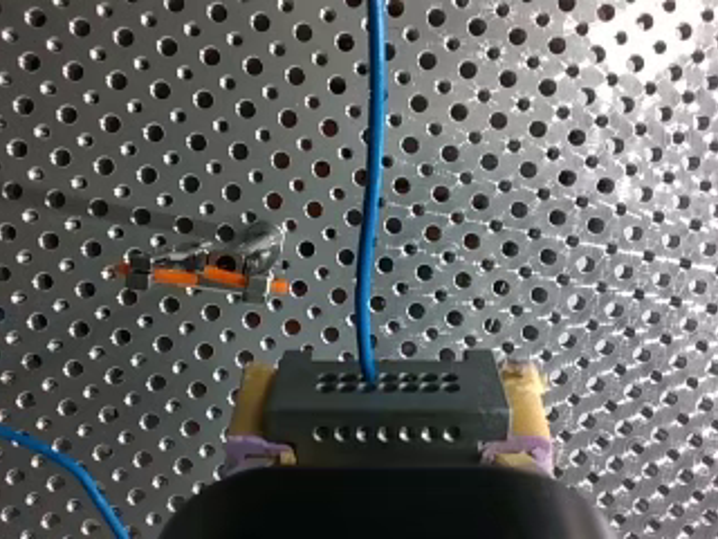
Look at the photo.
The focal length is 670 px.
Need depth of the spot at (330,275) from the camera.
33.2 centimeters or so.
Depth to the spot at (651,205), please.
About 32.9 centimeters from the camera.
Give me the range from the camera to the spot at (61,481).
It's 34.4 centimeters away.
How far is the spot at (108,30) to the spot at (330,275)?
The distance is about 15.1 centimeters.
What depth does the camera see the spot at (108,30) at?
Roughly 31.8 centimeters.
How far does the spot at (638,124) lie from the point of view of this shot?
I'd estimate 33.1 centimeters.
